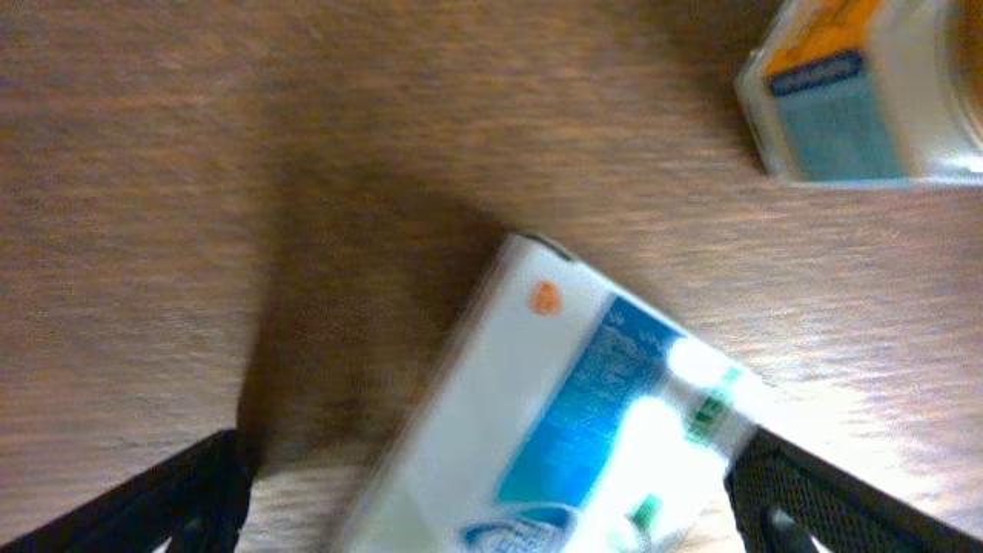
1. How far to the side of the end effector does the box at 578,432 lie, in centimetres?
right 1.5 cm
